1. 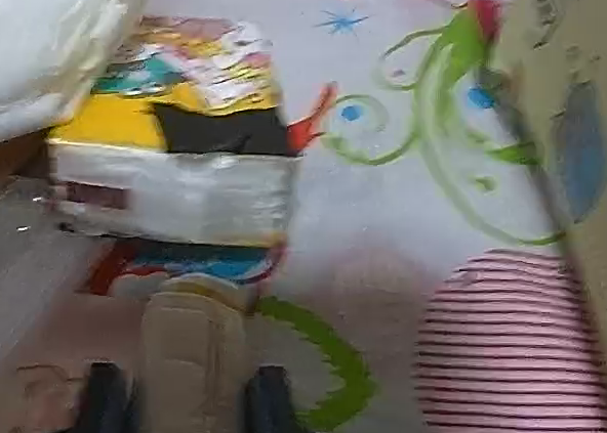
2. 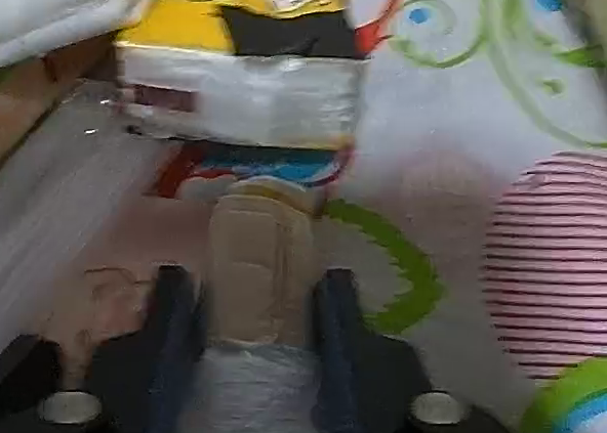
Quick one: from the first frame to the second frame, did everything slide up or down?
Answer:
Up.
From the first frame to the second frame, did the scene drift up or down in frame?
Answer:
Up.
